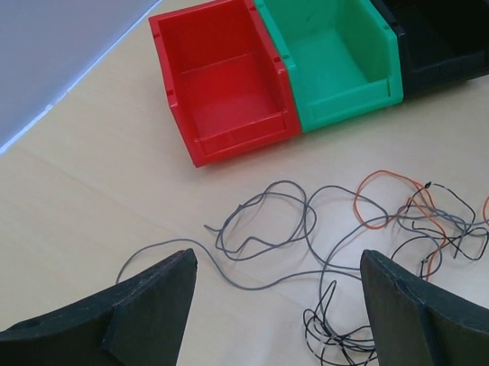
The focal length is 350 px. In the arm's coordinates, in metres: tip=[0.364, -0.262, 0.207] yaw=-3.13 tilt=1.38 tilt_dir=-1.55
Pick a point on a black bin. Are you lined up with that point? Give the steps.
Black bin: pixel (447, 34)
Going straight down, the gripper lands at: (302, 333)
Error right in the image ~ 0.197 m
Error up in the image ~ 0.361 m
Image right, in the arm's axes = (cos(yaw), sin(yaw)) = (cos(-3.13), sin(-3.13)) = (-1.000, -0.012)
Image up, in the arm's axes = (-sin(yaw), cos(yaw)) = (0.012, -1.000)
Move = error right * image right + error up * image up = 0.197 * (-1.000, -0.012) + 0.361 * (0.012, -1.000) = (-0.193, -0.363) m
Target = tip + move = (0.364, -0.262) + (-0.193, -0.363) = (0.171, -0.625) m
Distance to move = sqrt((-0.193)**2 + (-0.363)**2) = 0.411 m
Lined up (within 0.02 m)? 0.411 >= 0.02, so no
